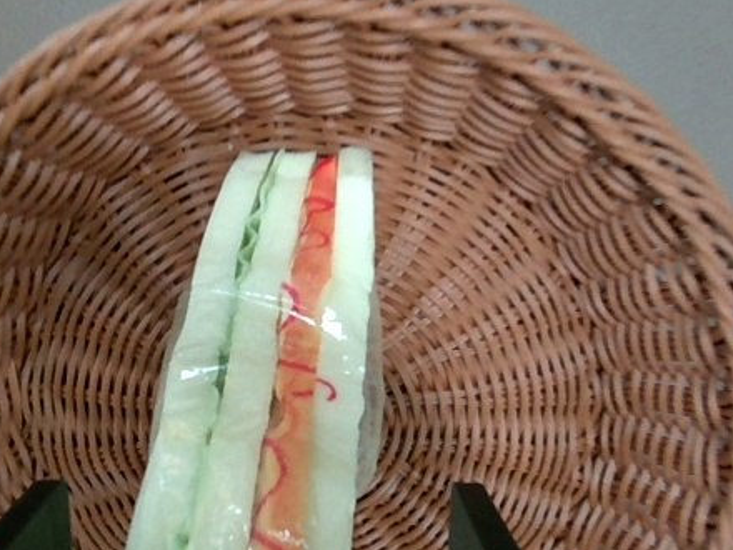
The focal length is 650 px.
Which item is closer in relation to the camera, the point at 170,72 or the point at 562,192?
the point at 170,72

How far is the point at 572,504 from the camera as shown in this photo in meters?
0.252

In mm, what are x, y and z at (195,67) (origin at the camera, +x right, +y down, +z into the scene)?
(-53, -64, 196)

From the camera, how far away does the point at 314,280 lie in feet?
0.565

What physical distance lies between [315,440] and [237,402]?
21 millimetres

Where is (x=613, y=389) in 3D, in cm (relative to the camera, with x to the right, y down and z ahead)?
(9.1, 4.2, 24.5)

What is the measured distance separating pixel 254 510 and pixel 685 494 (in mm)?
156

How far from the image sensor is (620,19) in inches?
9.64

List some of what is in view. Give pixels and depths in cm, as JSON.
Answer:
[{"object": "sandwich", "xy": [275, 429], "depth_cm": 14.8}, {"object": "basket", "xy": [575, 295], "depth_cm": 24.3}]

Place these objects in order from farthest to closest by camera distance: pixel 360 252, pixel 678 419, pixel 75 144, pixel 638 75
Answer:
pixel 638 75 → pixel 678 419 → pixel 75 144 → pixel 360 252

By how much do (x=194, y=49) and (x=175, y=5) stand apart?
0.59 inches

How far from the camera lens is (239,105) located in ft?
0.719

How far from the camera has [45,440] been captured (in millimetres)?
238

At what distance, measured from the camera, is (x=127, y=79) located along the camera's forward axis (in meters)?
0.190

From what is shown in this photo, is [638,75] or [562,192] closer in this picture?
[562,192]

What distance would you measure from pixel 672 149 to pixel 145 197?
0.171 meters

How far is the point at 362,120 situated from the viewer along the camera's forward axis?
0.746 feet

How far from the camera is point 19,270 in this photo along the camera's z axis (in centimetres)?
22.0
